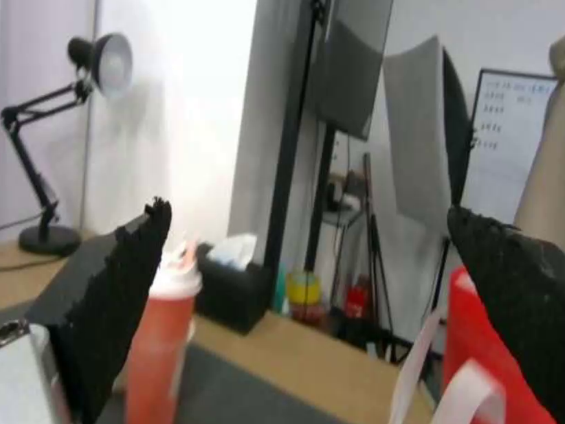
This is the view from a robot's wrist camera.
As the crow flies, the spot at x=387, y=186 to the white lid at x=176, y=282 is 2.7 m.
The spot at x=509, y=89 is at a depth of 2.1 m.
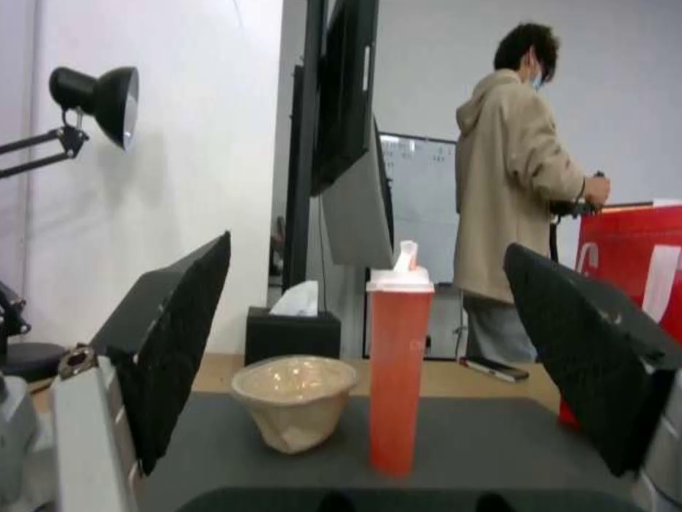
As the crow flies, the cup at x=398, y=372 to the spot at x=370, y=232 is 1.6 m.
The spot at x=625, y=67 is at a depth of 3.3 m.
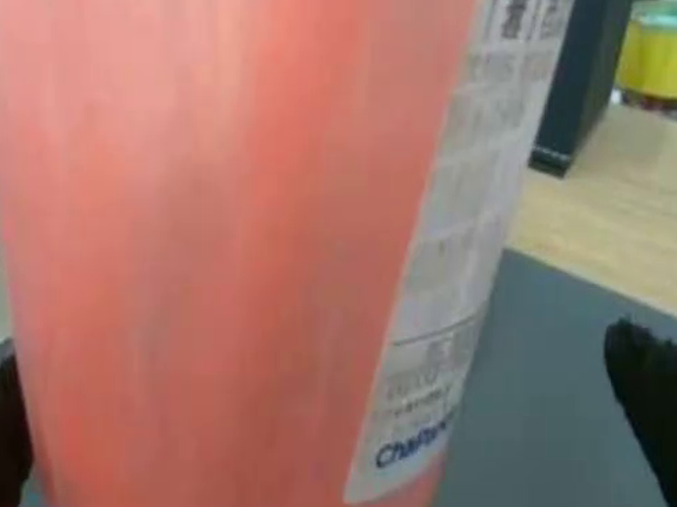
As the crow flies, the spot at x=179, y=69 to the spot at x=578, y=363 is 0.2 m.
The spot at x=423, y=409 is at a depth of 0.1 m.
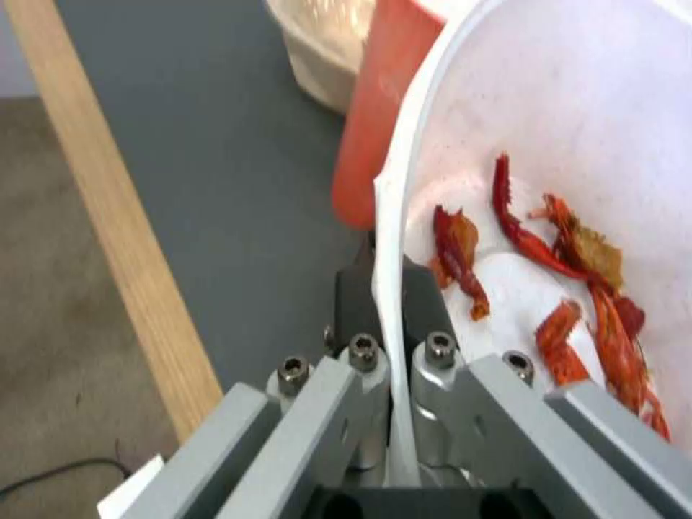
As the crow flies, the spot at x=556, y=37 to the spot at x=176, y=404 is 0.3 m.
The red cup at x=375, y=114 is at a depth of 0.3 m.
